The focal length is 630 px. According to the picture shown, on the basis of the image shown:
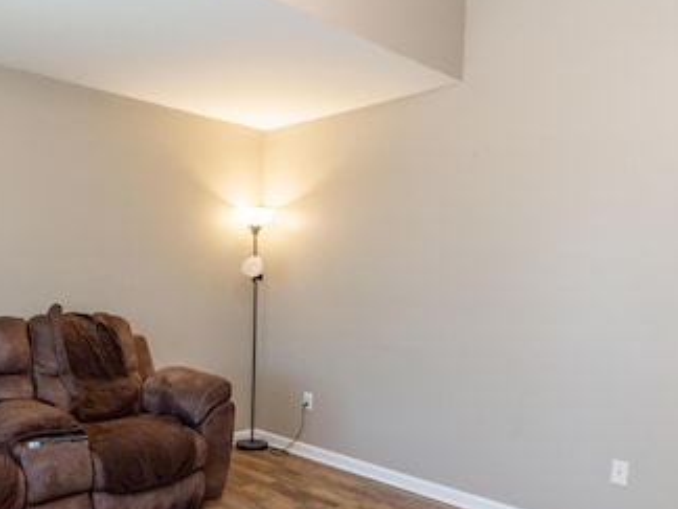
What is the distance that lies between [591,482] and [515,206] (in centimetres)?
137

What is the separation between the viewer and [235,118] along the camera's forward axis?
429cm

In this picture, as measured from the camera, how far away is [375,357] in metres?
3.92

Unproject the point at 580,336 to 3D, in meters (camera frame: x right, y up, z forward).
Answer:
(1.10, -0.40, 3.19)

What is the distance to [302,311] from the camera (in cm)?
431

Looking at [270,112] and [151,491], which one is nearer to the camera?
[151,491]

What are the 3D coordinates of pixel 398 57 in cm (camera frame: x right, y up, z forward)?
(25, 93, 324)

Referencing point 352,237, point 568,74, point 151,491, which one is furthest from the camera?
point 352,237

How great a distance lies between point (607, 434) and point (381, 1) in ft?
7.32

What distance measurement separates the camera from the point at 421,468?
365cm

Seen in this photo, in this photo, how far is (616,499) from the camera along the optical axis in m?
3.04

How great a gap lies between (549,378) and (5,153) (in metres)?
3.02

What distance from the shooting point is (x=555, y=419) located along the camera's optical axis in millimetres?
3234

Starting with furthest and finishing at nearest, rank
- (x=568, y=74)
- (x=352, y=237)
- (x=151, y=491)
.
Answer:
(x=352, y=237) → (x=568, y=74) → (x=151, y=491)

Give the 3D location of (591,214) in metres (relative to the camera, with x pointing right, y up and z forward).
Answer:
(1.12, 0.16, 3.19)

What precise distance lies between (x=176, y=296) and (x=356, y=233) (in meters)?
1.23

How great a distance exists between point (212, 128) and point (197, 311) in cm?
124

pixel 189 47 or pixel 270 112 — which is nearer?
pixel 189 47

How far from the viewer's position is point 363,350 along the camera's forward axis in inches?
156

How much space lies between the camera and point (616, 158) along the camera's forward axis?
10.3ft

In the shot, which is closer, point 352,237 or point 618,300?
point 618,300

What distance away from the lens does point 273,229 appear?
177 inches

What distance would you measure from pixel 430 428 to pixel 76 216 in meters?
2.37
